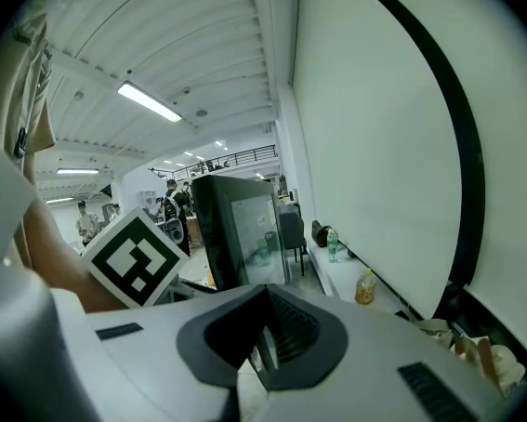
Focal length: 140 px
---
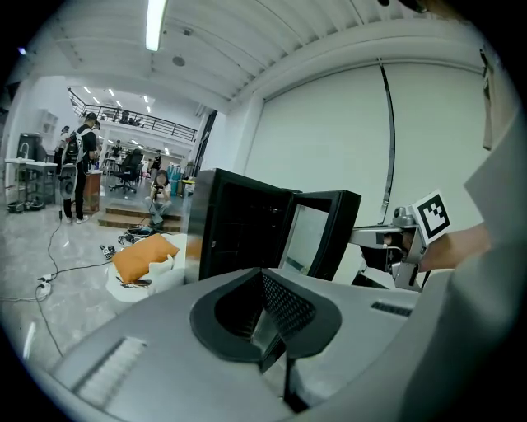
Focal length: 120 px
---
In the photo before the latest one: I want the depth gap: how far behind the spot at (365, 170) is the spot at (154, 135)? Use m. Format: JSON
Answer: {"estimate_m": 1.92}
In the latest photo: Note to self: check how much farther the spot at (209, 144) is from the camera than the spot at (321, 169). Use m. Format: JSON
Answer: {"estimate_m": 2.10}
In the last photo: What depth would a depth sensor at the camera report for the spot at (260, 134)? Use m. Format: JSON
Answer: {"estimate_m": 1.70}
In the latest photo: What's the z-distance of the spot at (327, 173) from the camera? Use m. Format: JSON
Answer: {"estimate_m": 0.95}
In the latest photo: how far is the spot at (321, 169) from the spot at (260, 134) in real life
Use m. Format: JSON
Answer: {"estimate_m": 1.18}
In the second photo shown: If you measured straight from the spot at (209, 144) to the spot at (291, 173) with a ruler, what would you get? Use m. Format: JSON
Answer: {"estimate_m": 2.91}
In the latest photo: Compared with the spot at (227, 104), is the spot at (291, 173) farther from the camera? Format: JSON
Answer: {"estimate": false}
